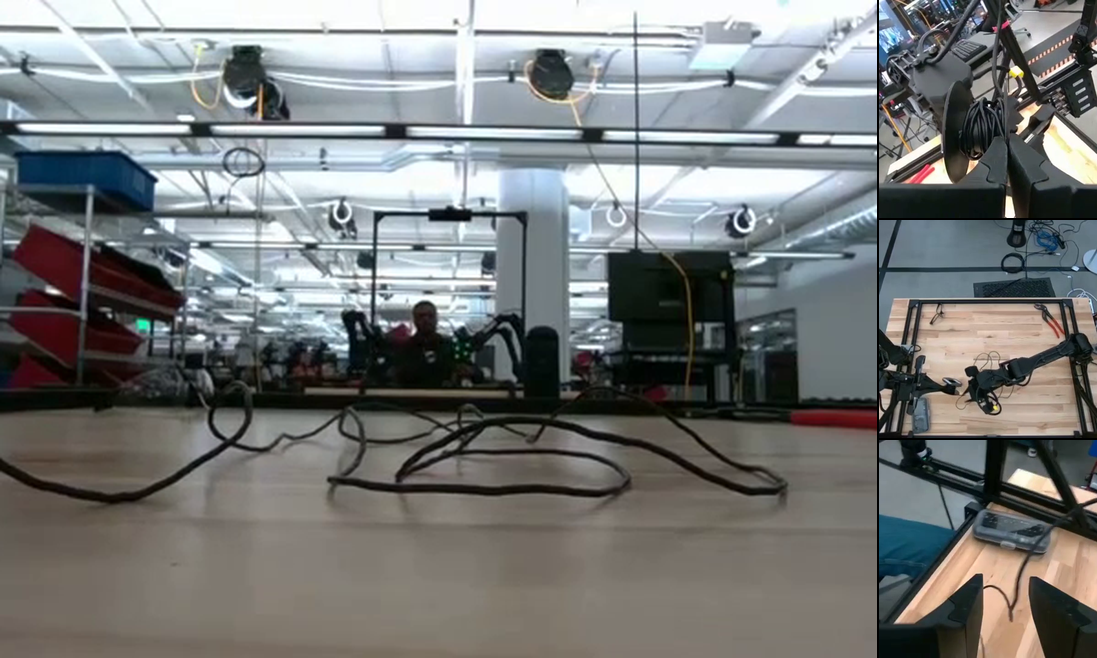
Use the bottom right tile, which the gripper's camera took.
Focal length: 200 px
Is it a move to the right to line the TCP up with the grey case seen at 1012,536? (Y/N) Y.
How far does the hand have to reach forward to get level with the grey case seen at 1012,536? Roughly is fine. 27 cm.
